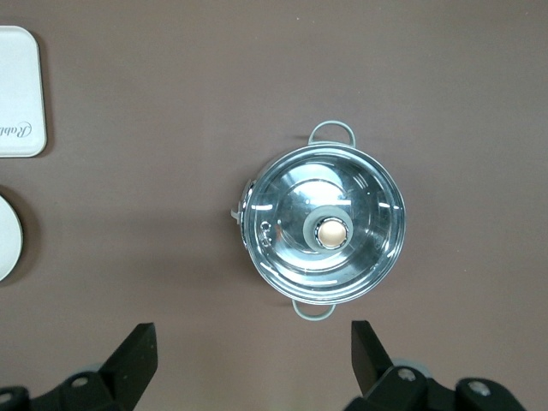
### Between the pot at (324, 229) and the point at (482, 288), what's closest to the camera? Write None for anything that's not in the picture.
The pot at (324, 229).

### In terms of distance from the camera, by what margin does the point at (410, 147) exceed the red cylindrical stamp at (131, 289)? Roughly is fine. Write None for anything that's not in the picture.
None

